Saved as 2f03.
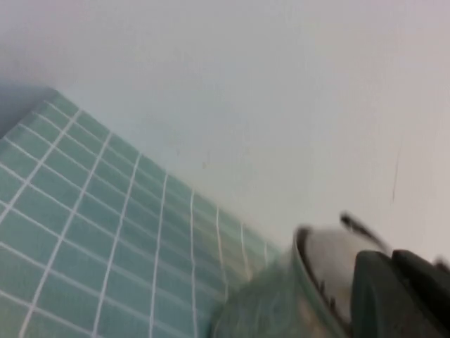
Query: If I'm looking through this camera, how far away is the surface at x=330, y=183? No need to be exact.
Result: about 65 centimeters
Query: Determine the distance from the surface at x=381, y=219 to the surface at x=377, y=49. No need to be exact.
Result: about 27 centimeters
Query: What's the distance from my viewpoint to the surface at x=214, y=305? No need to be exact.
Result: about 44 centimeters
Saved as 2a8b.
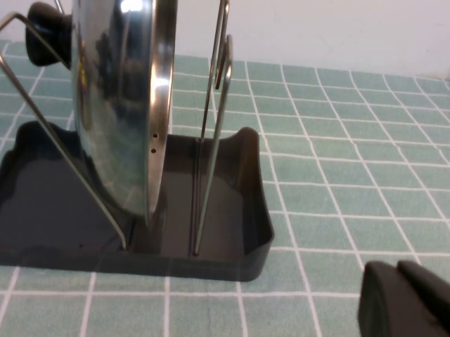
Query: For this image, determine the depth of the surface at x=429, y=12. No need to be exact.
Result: about 67 centimeters
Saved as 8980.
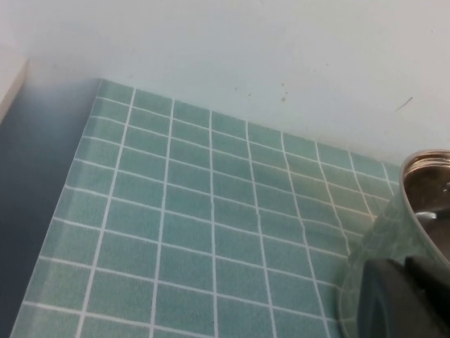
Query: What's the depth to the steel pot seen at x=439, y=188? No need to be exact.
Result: about 48 centimeters
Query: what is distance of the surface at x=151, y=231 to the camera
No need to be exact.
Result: about 41 centimeters
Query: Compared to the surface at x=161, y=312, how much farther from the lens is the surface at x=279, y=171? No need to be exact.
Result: about 22 centimeters
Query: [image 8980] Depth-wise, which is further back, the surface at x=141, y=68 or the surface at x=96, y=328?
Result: the surface at x=141, y=68
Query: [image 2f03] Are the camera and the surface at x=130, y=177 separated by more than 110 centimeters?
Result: no
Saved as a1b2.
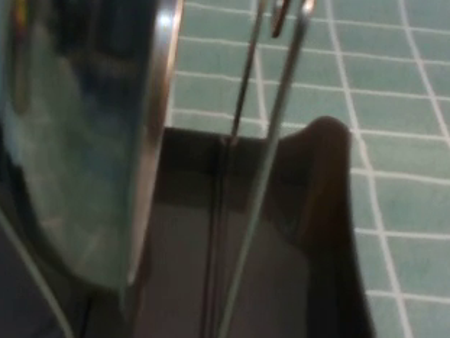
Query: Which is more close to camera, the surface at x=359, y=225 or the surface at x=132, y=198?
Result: the surface at x=132, y=198
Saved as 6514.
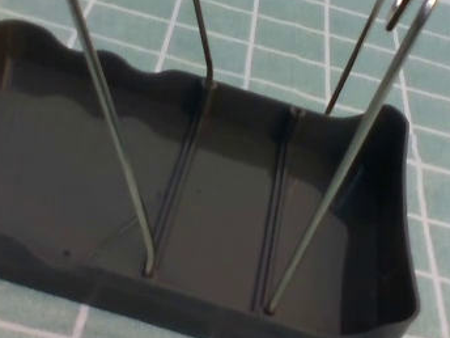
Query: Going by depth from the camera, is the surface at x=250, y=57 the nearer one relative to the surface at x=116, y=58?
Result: no
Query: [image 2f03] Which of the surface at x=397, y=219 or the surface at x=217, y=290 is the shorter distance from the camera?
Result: the surface at x=217, y=290
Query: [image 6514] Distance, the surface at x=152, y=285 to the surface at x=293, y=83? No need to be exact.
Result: about 24 centimeters
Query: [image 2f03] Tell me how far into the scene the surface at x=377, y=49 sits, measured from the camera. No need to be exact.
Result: about 55 centimeters
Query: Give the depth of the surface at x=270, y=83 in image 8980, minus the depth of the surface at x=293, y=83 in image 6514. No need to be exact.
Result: 8 centimeters
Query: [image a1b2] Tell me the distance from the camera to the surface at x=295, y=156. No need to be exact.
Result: about 46 centimeters
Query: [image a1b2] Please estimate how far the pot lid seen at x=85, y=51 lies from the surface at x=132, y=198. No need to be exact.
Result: about 4 centimeters
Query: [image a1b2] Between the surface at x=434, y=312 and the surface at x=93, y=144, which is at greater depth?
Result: the surface at x=434, y=312
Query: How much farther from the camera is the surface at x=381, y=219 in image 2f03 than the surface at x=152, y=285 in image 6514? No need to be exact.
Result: 37 centimeters
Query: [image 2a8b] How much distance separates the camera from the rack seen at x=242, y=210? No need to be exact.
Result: about 40 centimeters
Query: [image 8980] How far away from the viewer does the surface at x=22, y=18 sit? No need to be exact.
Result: about 53 centimeters
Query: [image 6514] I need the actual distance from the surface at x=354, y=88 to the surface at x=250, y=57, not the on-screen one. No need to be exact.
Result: about 7 centimeters
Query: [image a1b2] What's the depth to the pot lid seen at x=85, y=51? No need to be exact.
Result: about 20 centimeters
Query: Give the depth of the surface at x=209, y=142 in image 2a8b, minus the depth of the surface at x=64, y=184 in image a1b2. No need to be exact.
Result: 22 centimeters
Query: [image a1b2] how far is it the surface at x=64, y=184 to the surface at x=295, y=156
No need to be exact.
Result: about 24 centimeters
